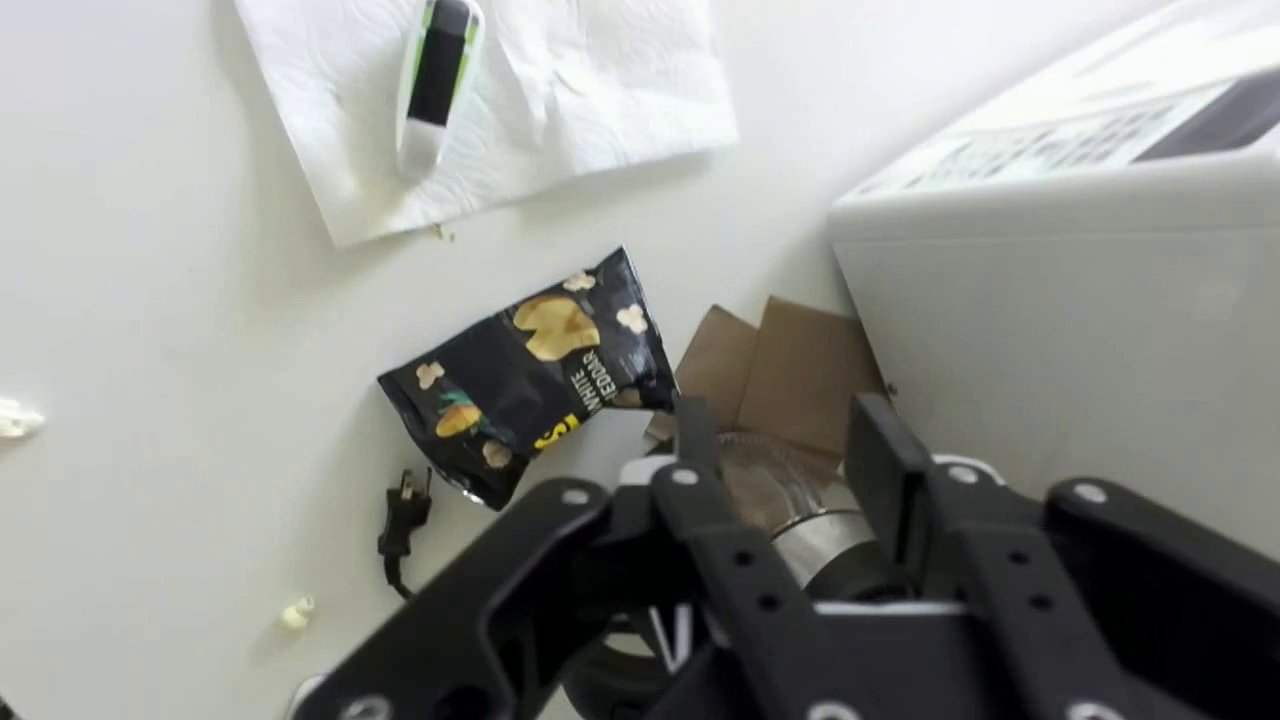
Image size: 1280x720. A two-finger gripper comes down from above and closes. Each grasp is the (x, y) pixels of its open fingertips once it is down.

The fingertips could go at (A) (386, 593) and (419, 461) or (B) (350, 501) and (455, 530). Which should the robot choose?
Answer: B

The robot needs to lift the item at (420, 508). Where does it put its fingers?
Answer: [[358, 520], [450, 528]]

